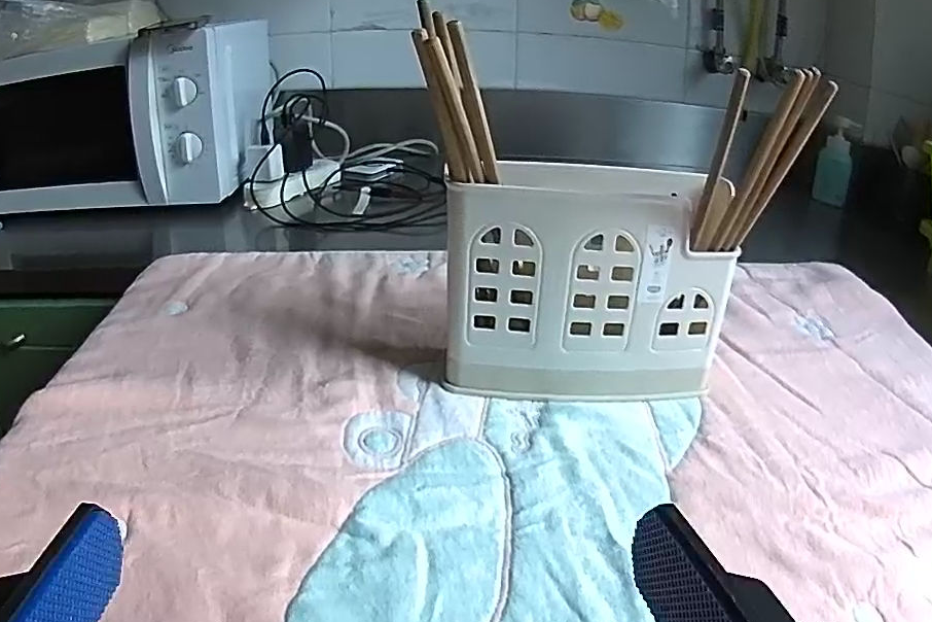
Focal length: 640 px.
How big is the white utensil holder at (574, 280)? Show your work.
Physical size ≈ 15.6 cm
Edges: (589, 399), (594, 165)
Size in the image = √((594 − 589)² + (399 − 165)²) = 234 px
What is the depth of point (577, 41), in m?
1.02
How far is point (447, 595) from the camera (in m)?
0.28
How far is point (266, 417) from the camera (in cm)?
40.2
